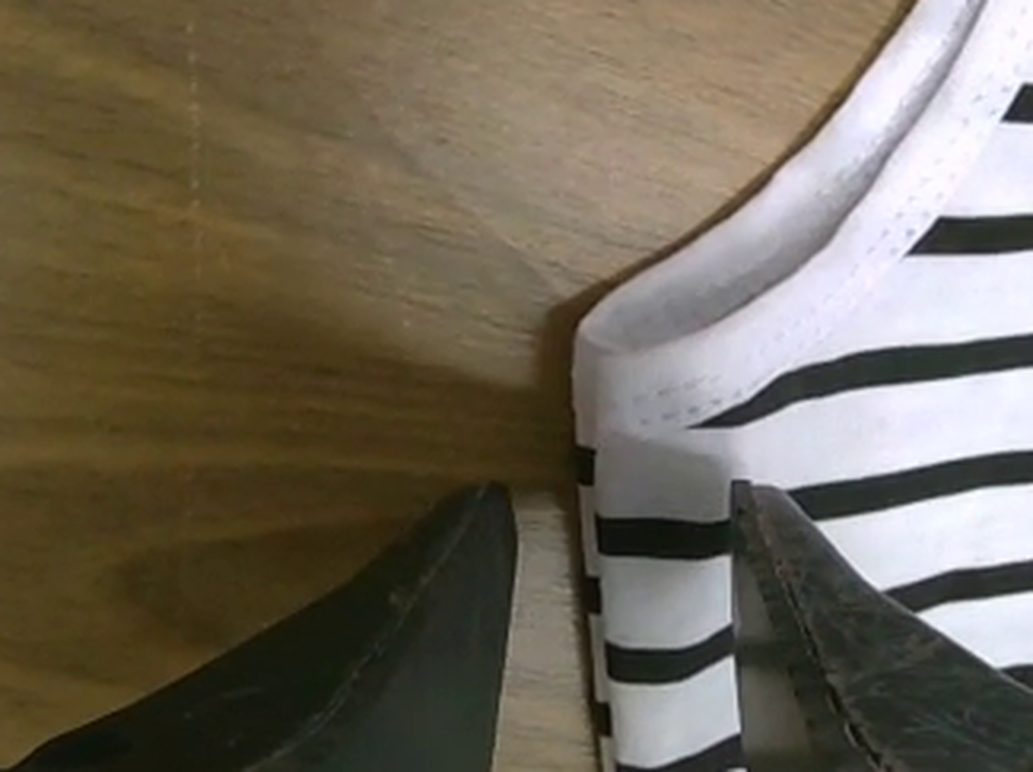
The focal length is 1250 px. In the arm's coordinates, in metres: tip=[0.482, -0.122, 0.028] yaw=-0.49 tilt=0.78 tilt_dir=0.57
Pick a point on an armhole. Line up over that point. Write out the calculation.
Armhole: at (716, 319)
Going straight down, the gripper lands at: (605, 496)
Error right in the image: about 0.015 m
Error up in the image: about 0.021 m
Image right, in the arm's axes = (cos(yaw), sin(yaw)) = (cos(-0.49), sin(-0.49)) = (0.882, -0.471)
Image up, in the arm's axes = (-sin(yaw), cos(yaw)) = (0.471, 0.882)
Move = error right * image right + error up * image up = 0.015 * (0.882, -0.471) + 0.021 * (0.471, 0.882) = (0.023, 0.011) m
Goal = tip + move = (0.482, -0.122) + (0.023, 0.011) = (0.505, -0.111) m
Distance to move = sqrt(0.023^2 + 0.011^2) = 0.025 m
Already lined up (within 0.02 m)? 0.025 >= 0.02, so no
